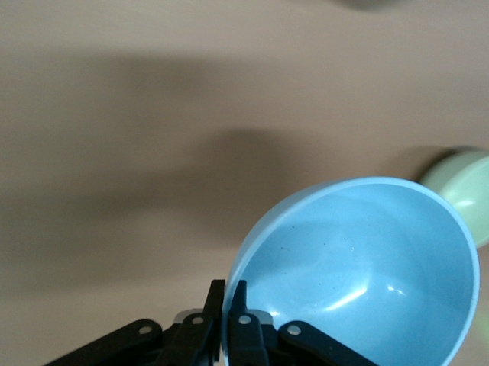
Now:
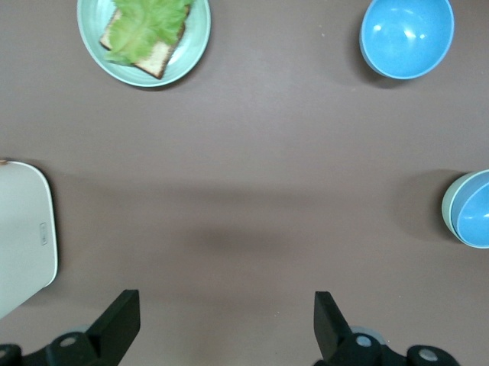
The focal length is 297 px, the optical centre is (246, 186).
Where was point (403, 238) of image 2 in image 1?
hidden
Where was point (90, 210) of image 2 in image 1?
out of view
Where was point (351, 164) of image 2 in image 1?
[294, 148]
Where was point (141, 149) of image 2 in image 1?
out of view
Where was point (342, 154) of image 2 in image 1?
[281, 134]
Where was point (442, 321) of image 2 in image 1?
hidden
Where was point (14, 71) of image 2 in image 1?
out of view
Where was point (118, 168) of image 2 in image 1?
out of view
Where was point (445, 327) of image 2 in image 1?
hidden
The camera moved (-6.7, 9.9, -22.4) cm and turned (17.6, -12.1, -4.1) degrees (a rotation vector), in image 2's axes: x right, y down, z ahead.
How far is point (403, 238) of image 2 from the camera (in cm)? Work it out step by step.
Same point in image 1: hidden, so can't triangulate
Depth by eye ~ 54.5 cm
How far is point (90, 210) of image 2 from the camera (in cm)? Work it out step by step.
Same point in image 1: out of view, so can't triangulate
Depth by eye ~ 52.9 cm
